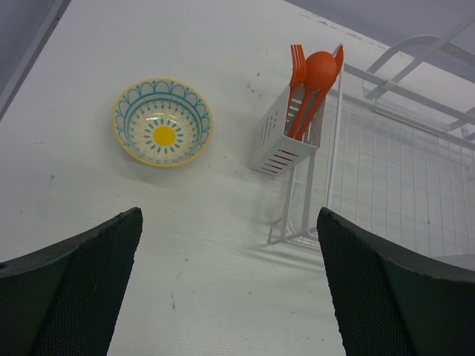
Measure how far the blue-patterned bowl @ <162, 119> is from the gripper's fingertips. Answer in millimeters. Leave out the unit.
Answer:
291
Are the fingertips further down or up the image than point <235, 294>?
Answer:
up
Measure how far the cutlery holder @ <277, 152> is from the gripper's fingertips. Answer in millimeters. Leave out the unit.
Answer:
225
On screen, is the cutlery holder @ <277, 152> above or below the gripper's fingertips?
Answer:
above
